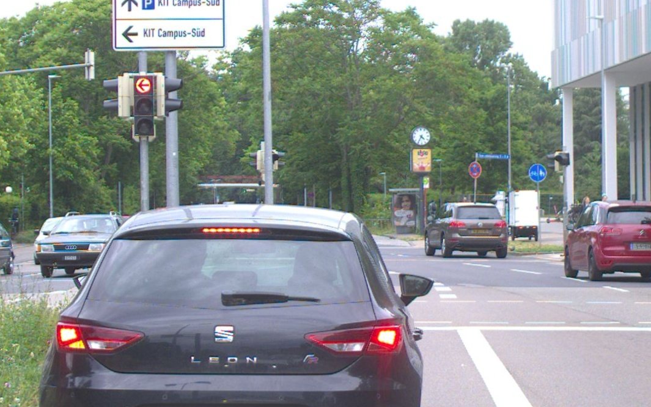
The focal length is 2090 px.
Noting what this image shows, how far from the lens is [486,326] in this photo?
23.6 m

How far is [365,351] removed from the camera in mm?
8644

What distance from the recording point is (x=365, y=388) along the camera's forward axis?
8.60 metres

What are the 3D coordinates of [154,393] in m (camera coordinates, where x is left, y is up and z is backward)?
(0.71, -0.79, -8.70)

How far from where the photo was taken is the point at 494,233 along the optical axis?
61761 millimetres

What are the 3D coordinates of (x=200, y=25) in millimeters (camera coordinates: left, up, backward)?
(1928, 2735, -32359)

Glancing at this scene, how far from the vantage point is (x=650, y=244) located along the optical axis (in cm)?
3975

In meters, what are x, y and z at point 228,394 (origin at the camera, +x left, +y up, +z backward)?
(0.40, -0.78, -8.61)

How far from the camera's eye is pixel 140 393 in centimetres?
875

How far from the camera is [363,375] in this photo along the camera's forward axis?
8.59 m

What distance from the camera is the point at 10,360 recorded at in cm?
1535

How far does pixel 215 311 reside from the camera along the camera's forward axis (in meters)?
8.65
